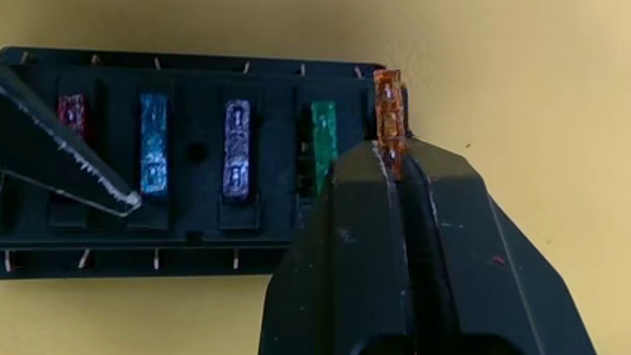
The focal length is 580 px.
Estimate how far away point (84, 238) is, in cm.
11.5
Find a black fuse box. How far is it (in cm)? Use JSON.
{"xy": [24, 231], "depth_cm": 11.3}
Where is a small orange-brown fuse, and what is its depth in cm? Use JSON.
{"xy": [389, 98], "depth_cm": 11.0}
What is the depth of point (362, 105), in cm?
13.2
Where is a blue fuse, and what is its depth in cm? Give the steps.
Pixel: (152, 101)
Edges: (154, 93), (154, 195)
Size in the image = 195 - 93 = 102 px
Actual size ≈ 2.1 cm
Depth = focal length × actual size / size in the image = 580 × 2.1 / 102 = 11.9 cm
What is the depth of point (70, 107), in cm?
11.7
